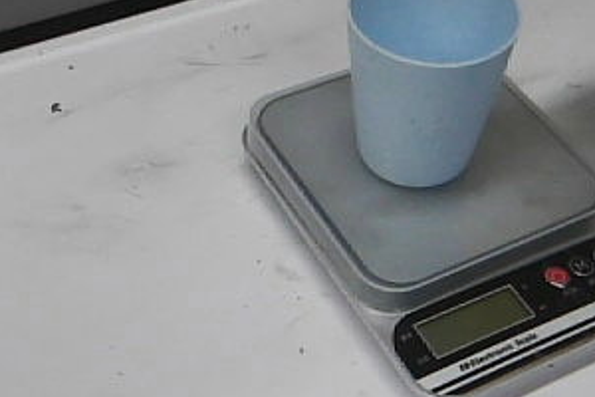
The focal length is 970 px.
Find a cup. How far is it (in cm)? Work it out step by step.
Position in the image: (431, 70)
Edge pixels: (352, 72), (504, 72)
Span in the image = 504 - 352 = 152 px
True span ~ 6.5 cm
Distance = focal length * true span / span in the image = 970 * 6.5 / 152 = 41.5 cm
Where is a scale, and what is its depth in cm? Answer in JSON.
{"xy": [536, 215], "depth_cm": 46.4}
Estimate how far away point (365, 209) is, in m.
0.459
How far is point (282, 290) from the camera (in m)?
0.475
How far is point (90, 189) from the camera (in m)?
0.510
